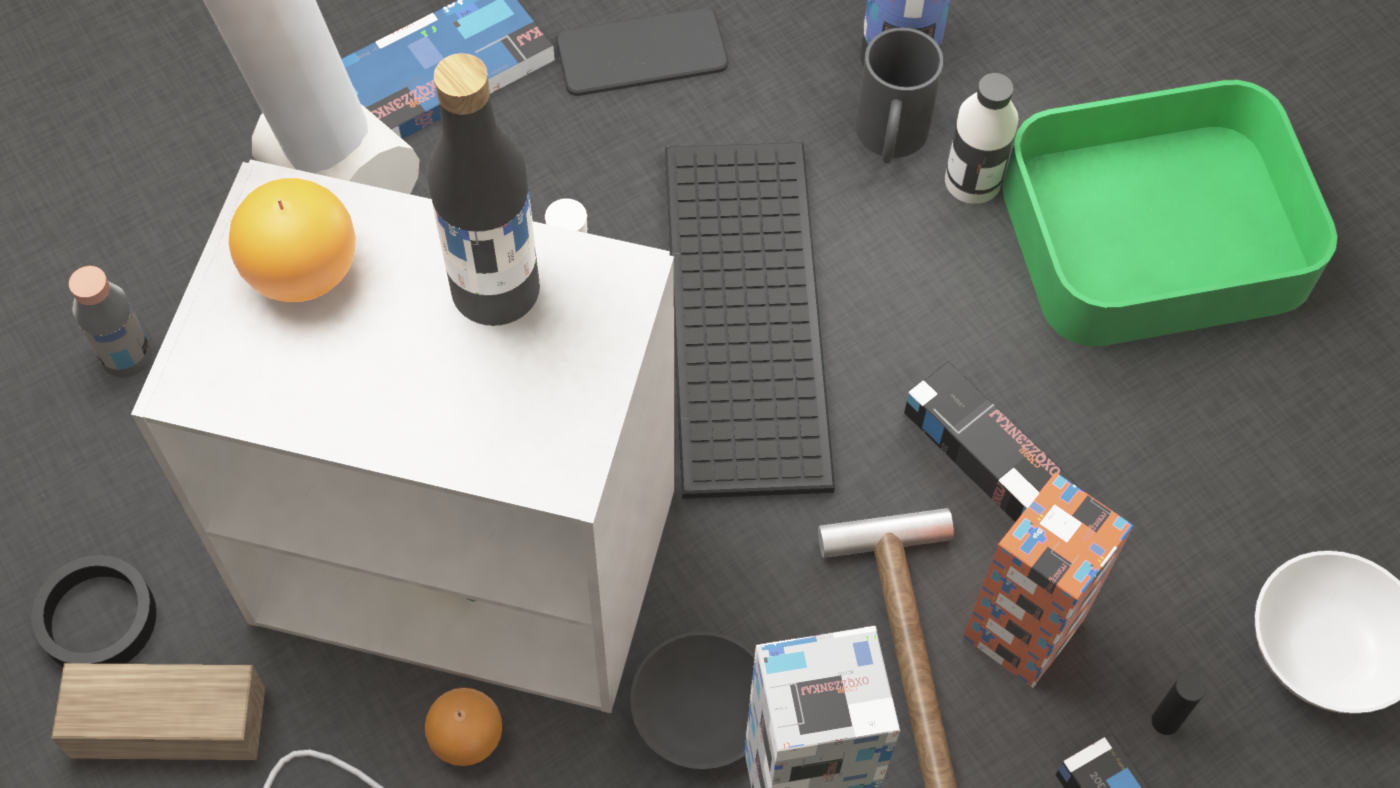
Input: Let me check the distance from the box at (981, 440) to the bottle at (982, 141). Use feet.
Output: 0.9
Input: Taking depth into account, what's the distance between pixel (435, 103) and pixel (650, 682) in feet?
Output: 2.0
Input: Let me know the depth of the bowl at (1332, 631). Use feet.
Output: 5.1
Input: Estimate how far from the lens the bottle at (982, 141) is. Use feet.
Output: 5.5
